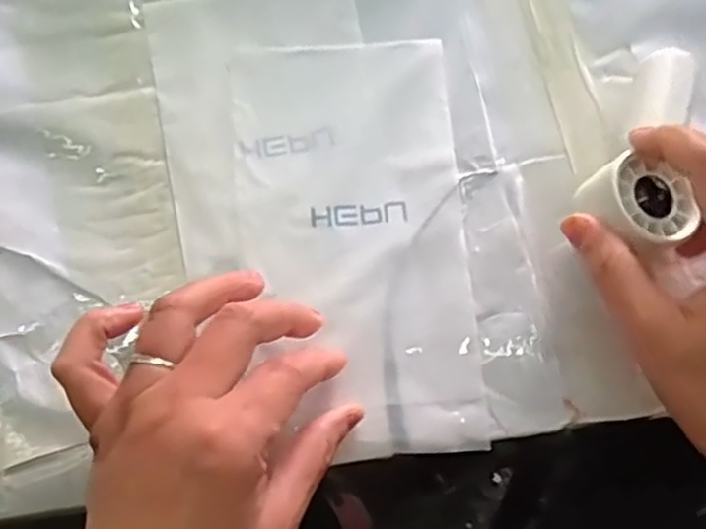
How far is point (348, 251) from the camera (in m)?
0.364
